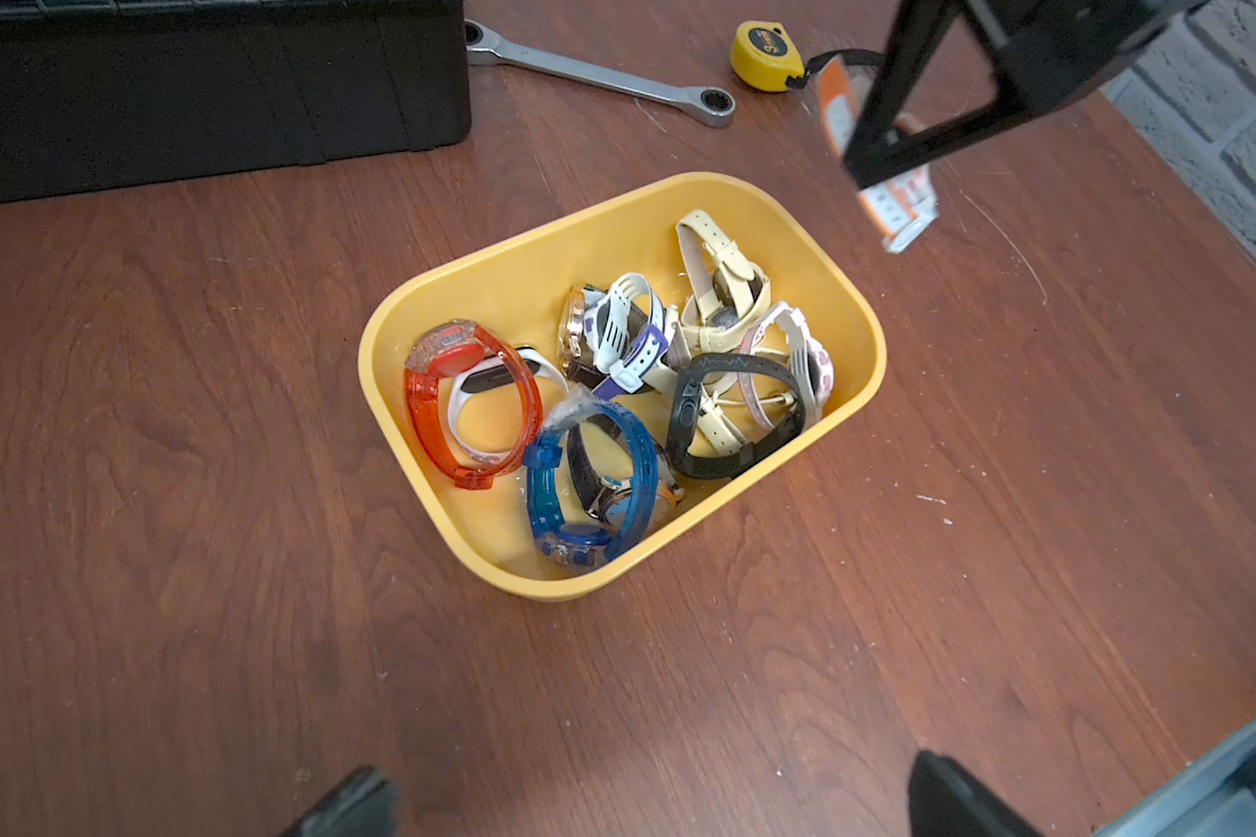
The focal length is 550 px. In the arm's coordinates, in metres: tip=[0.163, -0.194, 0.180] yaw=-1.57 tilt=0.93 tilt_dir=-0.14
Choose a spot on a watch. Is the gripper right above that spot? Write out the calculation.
Watch: pixel (456, 345)
Spot straight below the gripper: (594, 752)
Offset right in the image: about -0.077 m
Offset up in the image: about 0.165 m
Image right, in the arm's axes = (cos(yaw), sin(yaw)) = (cos(-1.57), sin(-1.57)) = (0.001, -1.000)
Image up, in the arm's axes = (-sin(yaw), cos(yaw)) = (1.000, 0.001)
Move = offset right * image right + offset up * image up = -0.077 * (0.001, -1.000) + 0.165 * (1.000, 0.001) = (0.165, 0.077) m
Target = tip + move = (0.163, -0.194) + (0.165, 0.077) = (0.328, -0.117) m
Distance to move = sqrt(0.165^2 + 0.077^2) = 0.182 m
Lined up (within 0.02 m)? 0.182 >= 0.02, so no
